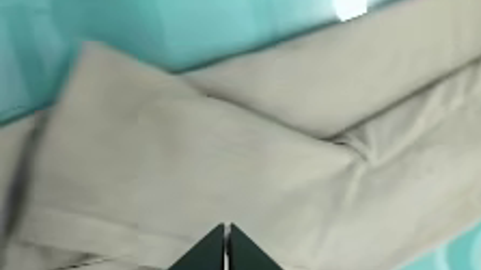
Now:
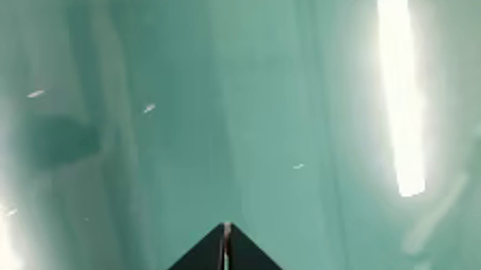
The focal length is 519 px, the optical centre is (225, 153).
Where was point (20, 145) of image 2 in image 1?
out of view
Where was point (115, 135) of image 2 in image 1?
out of view
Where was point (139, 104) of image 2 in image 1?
out of view
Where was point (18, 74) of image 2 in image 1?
out of view
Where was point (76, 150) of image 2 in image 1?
out of view
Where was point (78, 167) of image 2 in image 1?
out of view
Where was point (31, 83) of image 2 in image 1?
out of view
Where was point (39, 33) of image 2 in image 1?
out of view
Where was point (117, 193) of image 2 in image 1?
out of view
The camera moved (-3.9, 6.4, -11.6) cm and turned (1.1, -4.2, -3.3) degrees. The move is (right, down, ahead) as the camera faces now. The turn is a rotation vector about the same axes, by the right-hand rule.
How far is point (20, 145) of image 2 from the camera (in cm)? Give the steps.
Match in image 1: out of view, so can't triangulate
Depth by eye ≈ 36.7 cm
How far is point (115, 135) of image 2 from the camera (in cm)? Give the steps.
Match in image 1: out of view, so can't triangulate
Depth by eye ≈ 38.7 cm
